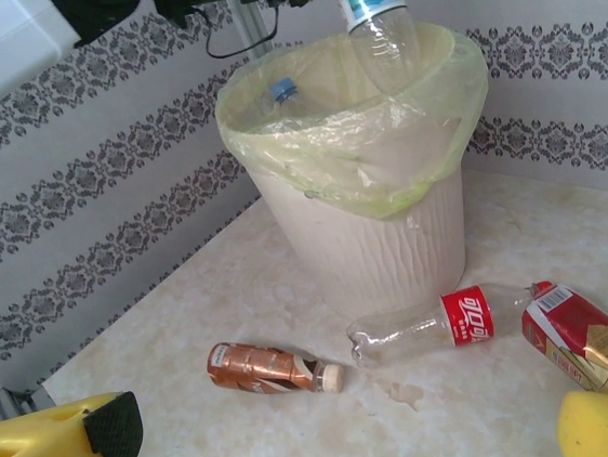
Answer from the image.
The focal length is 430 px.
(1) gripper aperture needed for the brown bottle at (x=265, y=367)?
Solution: Approx. 5.2 cm.
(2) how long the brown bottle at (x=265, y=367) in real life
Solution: Approx. 16.7 cm.
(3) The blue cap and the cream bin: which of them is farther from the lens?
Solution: The blue cap.
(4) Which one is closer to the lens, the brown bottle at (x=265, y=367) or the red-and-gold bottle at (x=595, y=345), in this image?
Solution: The red-and-gold bottle.
